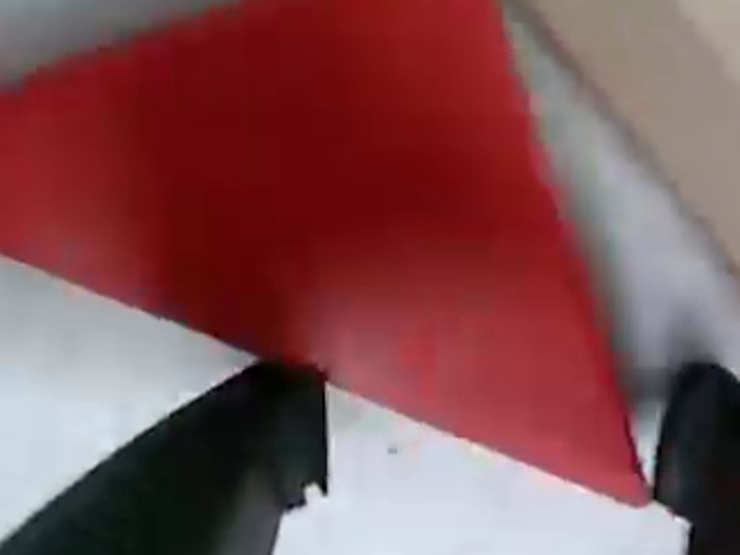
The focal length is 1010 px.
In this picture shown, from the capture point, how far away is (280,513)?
11.7 centimetres

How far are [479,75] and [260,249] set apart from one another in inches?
1.26

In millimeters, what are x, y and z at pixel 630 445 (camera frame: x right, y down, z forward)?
(32, 20, 126)

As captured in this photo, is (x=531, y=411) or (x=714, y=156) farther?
(x=531, y=411)

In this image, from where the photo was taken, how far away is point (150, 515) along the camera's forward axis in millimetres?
98

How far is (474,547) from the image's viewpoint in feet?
0.457

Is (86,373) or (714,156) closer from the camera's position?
(714,156)

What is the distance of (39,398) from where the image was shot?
126 millimetres

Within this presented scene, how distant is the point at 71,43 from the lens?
0.102 metres

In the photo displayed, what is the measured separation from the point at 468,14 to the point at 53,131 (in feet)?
0.147

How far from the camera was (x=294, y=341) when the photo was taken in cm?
12.1

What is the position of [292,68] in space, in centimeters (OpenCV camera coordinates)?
(-0.8, -2.1, 10.0)

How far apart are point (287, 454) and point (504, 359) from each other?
1.08 inches

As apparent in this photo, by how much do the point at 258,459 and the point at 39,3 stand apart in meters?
0.051

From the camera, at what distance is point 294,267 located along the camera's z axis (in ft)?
0.377

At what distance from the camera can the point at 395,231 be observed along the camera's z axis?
0.111m

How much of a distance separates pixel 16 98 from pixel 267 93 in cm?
2.6

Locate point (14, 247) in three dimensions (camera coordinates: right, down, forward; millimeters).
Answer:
(-40, -3, 114)

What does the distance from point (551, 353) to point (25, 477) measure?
0.069 m

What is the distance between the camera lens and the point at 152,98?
103 millimetres

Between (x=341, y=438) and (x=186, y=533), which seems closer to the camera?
(x=186, y=533)
